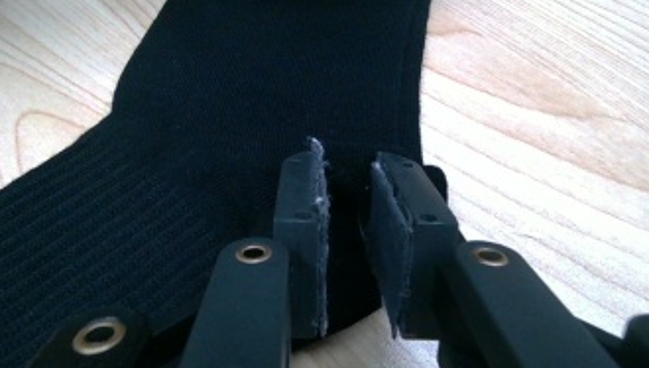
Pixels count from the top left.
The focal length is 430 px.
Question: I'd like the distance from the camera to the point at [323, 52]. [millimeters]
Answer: roughly 133 millimeters

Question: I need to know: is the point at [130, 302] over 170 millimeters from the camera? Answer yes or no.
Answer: no

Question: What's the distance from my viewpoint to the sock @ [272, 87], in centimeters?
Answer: roughly 12.4 centimeters

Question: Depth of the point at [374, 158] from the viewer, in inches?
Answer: roughly 4.2 inches

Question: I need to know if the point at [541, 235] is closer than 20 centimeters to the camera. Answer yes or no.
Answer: yes

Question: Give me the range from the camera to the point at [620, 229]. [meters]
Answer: roughly 0.116 meters

